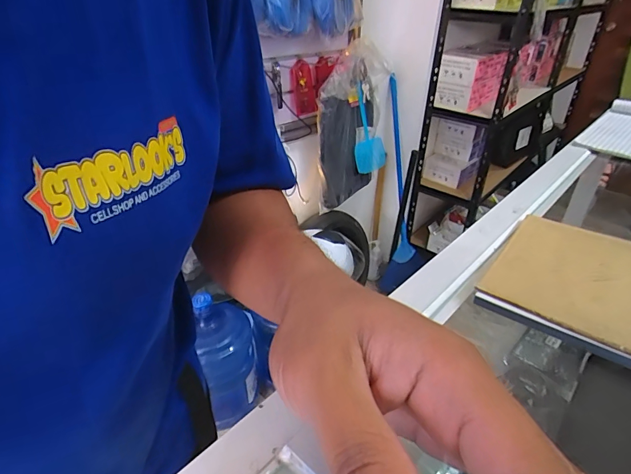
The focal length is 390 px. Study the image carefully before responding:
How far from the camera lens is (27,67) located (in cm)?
14.6

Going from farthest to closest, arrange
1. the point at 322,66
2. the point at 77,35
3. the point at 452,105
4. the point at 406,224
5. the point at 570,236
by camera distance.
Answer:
the point at 406,224, the point at 452,105, the point at 322,66, the point at 570,236, the point at 77,35

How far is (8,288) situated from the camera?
0.520 feet

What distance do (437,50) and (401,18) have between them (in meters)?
0.168

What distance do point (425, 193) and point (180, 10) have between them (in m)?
1.672

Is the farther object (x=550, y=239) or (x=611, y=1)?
(x=611, y=1)

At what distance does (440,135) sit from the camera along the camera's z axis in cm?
166.1

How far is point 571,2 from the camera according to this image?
1.359 meters

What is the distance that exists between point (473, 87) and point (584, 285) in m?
1.249

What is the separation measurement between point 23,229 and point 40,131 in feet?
0.127

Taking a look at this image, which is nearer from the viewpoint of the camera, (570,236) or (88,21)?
(88,21)

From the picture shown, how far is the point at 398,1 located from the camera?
1.272 meters

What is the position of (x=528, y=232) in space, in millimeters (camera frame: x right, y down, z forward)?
(175, -3, 318)

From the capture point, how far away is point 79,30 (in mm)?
163

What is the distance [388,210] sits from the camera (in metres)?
1.753

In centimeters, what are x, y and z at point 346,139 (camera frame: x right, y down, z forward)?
(11.0, -34.2, 137.9)

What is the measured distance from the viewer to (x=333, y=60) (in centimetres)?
119.7

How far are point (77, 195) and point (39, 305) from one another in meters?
0.052

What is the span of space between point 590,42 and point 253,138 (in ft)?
6.327

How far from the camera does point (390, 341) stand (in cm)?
13.0

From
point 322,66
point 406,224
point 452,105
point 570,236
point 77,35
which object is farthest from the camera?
point 406,224

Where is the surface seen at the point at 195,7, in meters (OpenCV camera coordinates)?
(-0.066, -0.125, 0.214)
